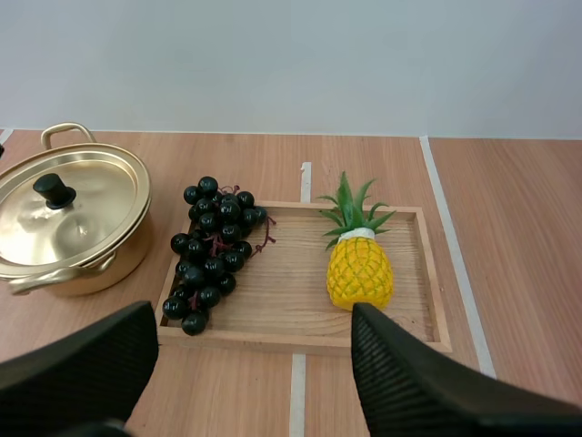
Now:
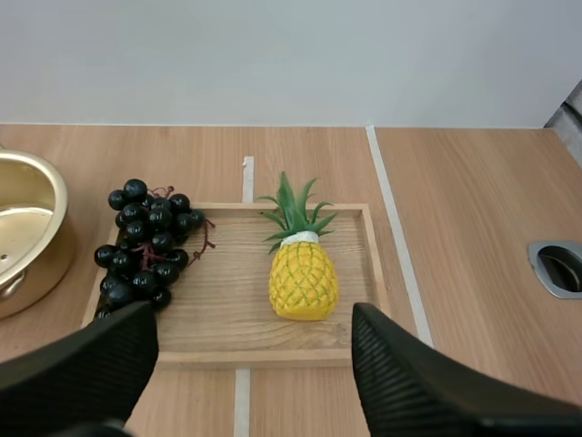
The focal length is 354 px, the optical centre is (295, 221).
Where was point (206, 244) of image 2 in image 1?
[267, 239]
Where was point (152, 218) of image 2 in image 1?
[223, 211]
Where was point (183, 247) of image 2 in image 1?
[247, 240]
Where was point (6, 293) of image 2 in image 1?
[101, 268]
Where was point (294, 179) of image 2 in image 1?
[350, 182]
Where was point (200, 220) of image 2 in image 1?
[263, 217]
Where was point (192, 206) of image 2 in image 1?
[256, 203]
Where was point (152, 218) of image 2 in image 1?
[223, 210]
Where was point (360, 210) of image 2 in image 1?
[414, 213]
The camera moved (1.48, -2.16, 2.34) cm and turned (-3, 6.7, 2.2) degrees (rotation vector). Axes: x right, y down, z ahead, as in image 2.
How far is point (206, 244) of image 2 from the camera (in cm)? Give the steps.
Match in image 1: (267, 239)
Lens distortion: small
Without the rotation = (267, 239) rotated by (3, -6.7, -2.2) degrees = (225, 222)
Shift in y = 222 − 244 = -22 px
Pixels from centre = 222 − 221 = 1 px
Depth = (focal length × move down − pixels from centre × move ahead) / shift = (354 × (-2.16) − 1 × 2.34) / (-22) = (-764.64 − 2.34) / (-22) = -766.98 / (-22) = 34.9 cm
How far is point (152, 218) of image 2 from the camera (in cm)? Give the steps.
Match in image 1: (223, 211)
Lens distortion: small
Without the rotation = (223, 211) rotated by (3, -6.7, -2.2) degrees = (178, 195)
Shift in x = 178 − 152 = 26 px
Pixels from centre = 178 − 295 = -117 px
Depth = (focal length × move right − pixels from centre × move ahead) / shift = (354 × 1.48 − (-117) × 2.34) / 26 = (523.92 − (-273.78)) / 26 = 797.7 / 26 = 30.7 cm
